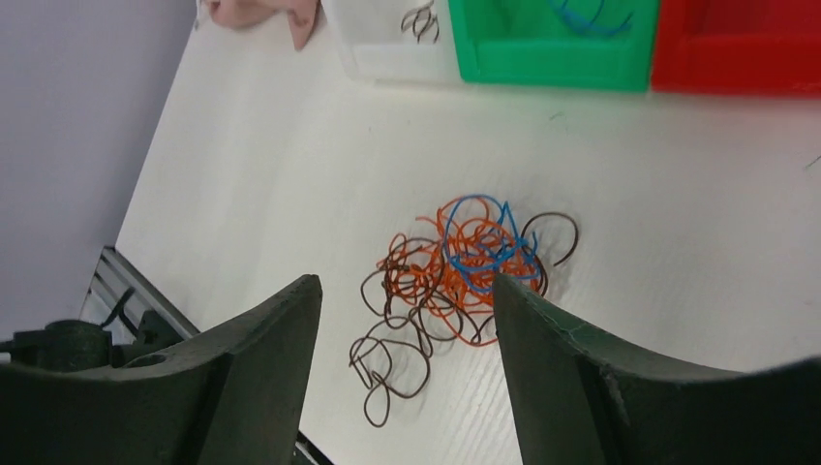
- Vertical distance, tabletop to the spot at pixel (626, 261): 0 inches.
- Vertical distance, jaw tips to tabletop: 6 inches.
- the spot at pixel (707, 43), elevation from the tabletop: 2 inches.
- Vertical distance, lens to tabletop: 11 inches.
